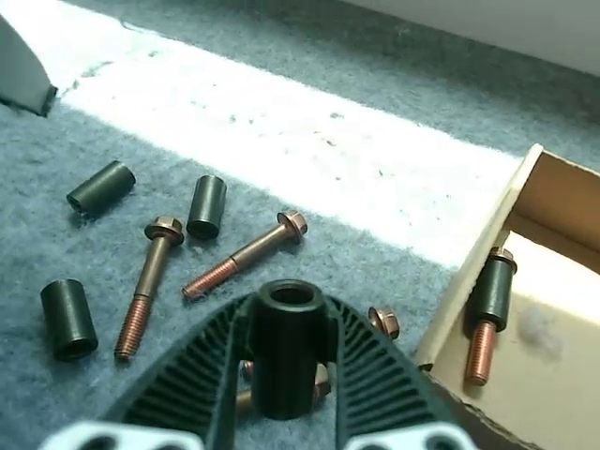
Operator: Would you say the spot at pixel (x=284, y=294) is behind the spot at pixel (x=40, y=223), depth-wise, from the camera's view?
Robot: No
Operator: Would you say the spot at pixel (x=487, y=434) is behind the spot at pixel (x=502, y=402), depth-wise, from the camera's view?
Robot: No
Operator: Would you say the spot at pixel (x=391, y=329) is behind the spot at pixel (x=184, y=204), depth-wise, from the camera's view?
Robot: No
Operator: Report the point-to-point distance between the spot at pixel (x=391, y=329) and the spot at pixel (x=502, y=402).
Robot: A straight line from the spot at pixel (x=391, y=329) to the spot at pixel (x=502, y=402) would be 0.060 metres long.
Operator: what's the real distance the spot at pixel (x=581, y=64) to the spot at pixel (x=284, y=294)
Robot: distance from the spot at pixel (x=581, y=64) to the spot at pixel (x=284, y=294) is roughly 0.401 metres
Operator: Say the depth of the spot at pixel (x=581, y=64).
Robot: From the viewpoint of this photo, the spot at pixel (x=581, y=64) is 0.385 metres away.
